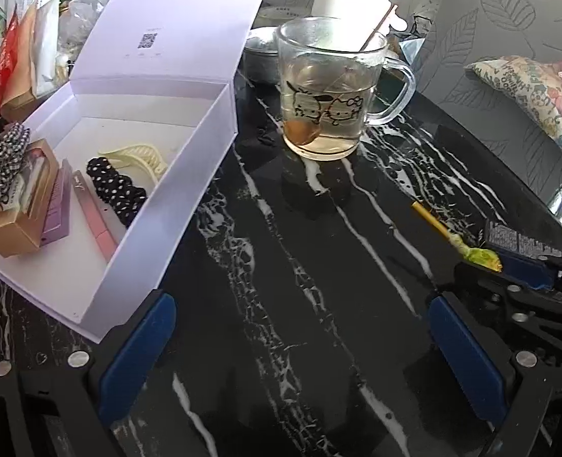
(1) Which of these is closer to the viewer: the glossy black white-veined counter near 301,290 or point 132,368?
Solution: Point 132,368 is closer.
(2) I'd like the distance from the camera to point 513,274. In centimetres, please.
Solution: 16.8 centimetres.
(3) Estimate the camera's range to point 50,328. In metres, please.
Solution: About 0.178 metres from the camera.
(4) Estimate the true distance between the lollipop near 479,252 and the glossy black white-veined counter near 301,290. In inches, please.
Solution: Approximately 4.9 inches.
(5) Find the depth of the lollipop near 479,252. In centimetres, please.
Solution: About 18.2 centimetres.
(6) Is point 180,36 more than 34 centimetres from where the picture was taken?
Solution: no
